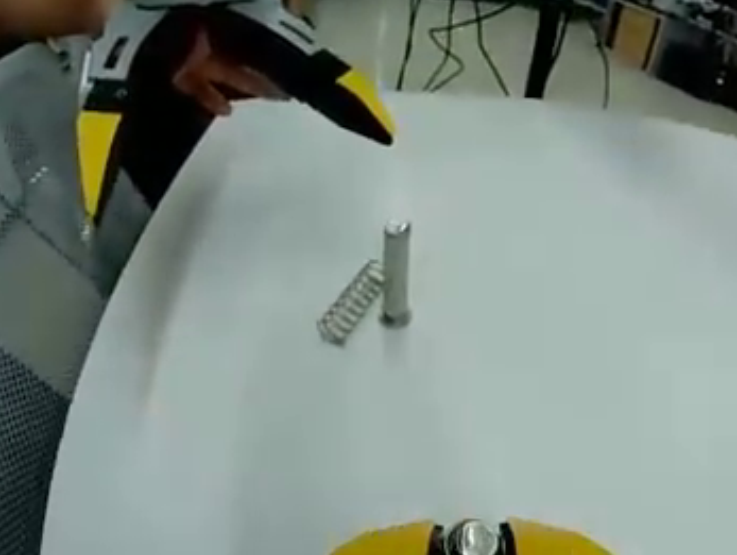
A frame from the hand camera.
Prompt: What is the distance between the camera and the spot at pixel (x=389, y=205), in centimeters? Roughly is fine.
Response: 32 cm, roughly.

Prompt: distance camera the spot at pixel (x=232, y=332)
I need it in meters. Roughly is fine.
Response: I'd estimate 0.23 m.

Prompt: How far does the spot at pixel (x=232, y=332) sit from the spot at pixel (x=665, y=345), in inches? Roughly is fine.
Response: 9 in

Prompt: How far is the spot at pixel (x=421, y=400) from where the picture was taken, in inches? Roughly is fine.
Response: Looks like 8 in.

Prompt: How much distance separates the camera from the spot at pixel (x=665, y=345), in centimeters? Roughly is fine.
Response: Estimated at 21 cm.

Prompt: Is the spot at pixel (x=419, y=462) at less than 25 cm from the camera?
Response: Yes.

